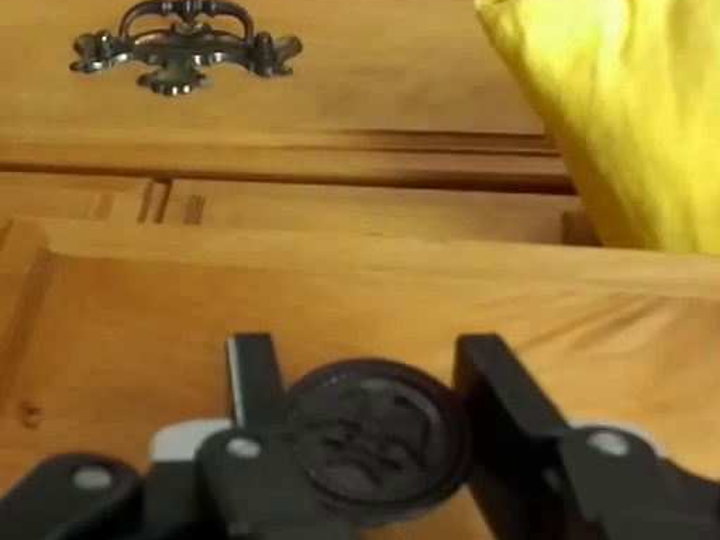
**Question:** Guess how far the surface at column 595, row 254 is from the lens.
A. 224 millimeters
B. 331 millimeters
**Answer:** A

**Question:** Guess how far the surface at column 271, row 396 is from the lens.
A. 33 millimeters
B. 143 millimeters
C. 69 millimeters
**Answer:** B

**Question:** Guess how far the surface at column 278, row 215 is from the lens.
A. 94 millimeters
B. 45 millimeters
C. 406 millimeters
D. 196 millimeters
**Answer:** C

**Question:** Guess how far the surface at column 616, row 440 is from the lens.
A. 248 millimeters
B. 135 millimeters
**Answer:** B

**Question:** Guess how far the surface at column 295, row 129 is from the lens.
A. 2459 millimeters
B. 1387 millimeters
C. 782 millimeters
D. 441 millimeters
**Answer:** D

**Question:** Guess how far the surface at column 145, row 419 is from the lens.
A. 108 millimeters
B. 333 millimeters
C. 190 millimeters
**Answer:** C

